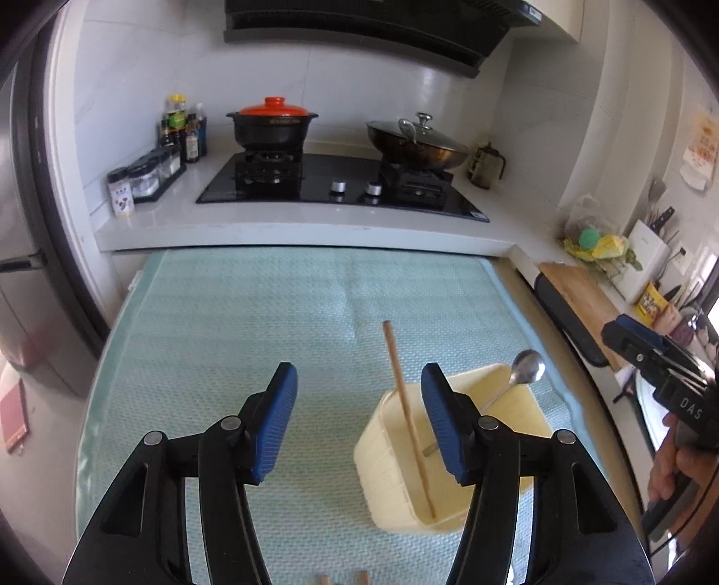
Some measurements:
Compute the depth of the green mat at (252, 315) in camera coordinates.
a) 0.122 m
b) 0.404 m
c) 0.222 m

b

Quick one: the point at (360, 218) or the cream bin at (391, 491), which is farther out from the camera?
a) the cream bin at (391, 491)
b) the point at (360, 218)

b

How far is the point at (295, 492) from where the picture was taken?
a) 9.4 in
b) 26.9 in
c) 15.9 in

a

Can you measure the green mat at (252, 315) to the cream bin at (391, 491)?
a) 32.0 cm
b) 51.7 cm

a

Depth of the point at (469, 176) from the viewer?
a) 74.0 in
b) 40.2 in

b

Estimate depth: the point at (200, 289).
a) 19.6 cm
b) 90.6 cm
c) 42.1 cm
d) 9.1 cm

c

